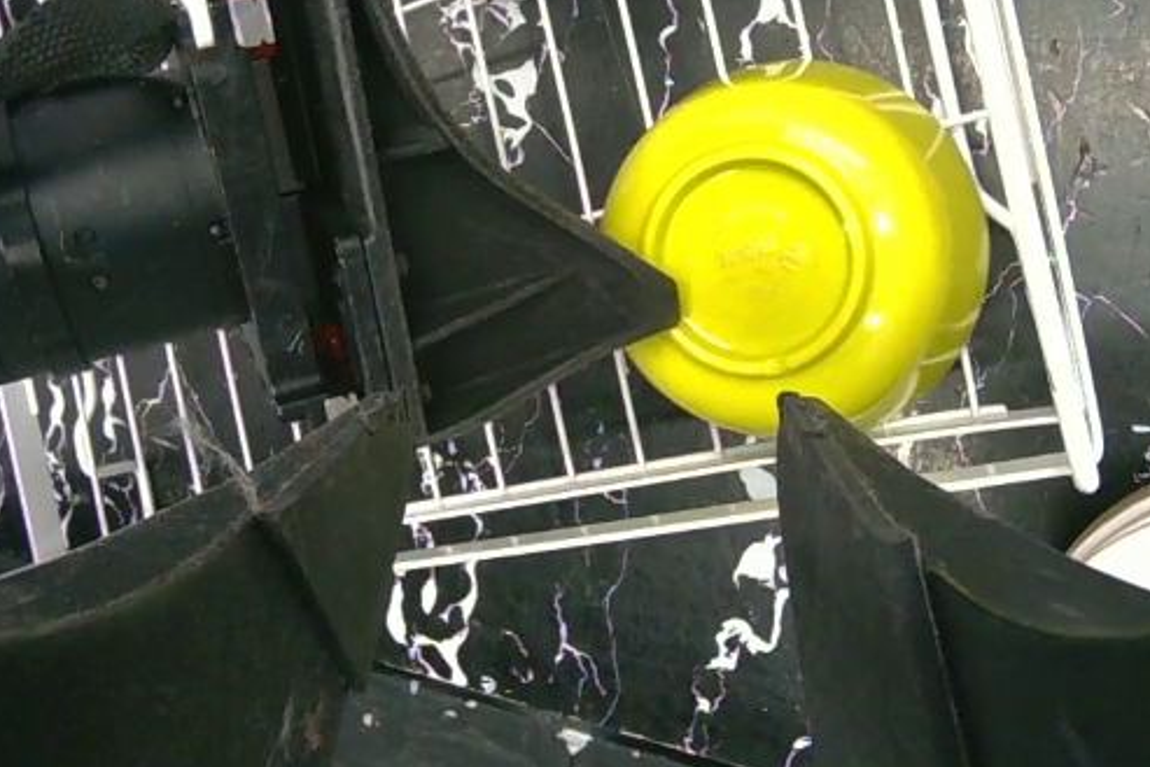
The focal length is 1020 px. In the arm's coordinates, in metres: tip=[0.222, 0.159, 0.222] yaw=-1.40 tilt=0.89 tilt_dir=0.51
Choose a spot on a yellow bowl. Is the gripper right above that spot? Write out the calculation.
Yellow bowl: pixel (791, 194)
Going straight down, the gripper lands at: (773, 343)
Gap right in the image ≈ 0.004 m
Gap up in the image ≈ 0.037 m
Image right, in the arm's axes = (cos(yaw), sin(yaw)) = (cos(-1.40), sin(-1.40)) = (0.170, -0.985)
Image up, in the arm's axes = (-sin(yaw), cos(yaw)) = (0.985, 0.170)
Move = gap right × image right + gap up × image up = 0.004 × (0.170, -0.985) + 0.037 × (0.985, 0.170) = (0.037, 0.002) m
Goal = tip + move = (0.222, 0.159) + (0.037, 0.002) = (0.259, 0.161) m
Length of the move = √(0.037² + 0.002²) = 0.037 m
Lined up (within 0.02 m)? 0.037 ≥ 0.02, so no
